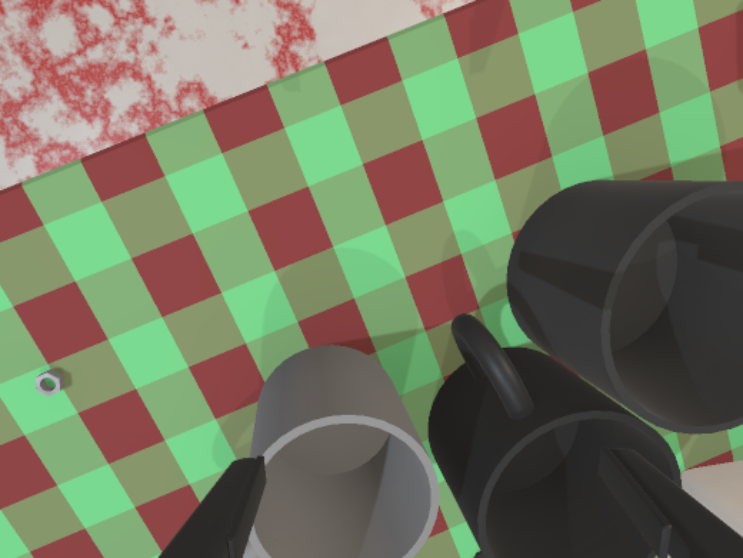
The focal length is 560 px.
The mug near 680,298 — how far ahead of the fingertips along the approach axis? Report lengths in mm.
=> About 162mm
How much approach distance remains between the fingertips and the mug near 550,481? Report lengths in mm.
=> About 153mm
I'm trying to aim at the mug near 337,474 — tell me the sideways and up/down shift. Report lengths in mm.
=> Left by 28mm; down by 92mm
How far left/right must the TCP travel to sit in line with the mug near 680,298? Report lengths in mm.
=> Right by 136mm
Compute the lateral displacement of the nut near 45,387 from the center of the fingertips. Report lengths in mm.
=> Left by 154mm
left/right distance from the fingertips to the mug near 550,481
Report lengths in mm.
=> Right by 80mm
